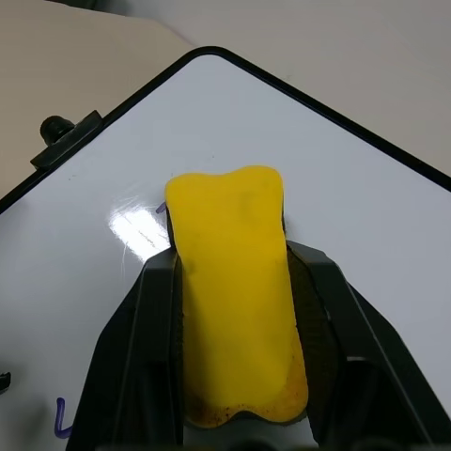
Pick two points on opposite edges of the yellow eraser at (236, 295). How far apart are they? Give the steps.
True span: about 6.2 cm
Endpoints: (225, 173), (248, 411)
Span in the image = sqrt((248 - 225)^2 + (411 - 173)^2) = 239 px
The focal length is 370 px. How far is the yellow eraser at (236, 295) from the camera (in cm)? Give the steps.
Distance from the camera = focal length * true span / span in the image = 370 * 6.2 / 239 = 9.6 cm
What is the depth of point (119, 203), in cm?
13.1
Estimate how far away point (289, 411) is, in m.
0.082
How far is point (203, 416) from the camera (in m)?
0.085
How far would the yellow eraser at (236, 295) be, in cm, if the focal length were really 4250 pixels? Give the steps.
Distance from the camera = focal length * true span / span in the image = 4250 * 6.2 / 239 = 110.3 cm
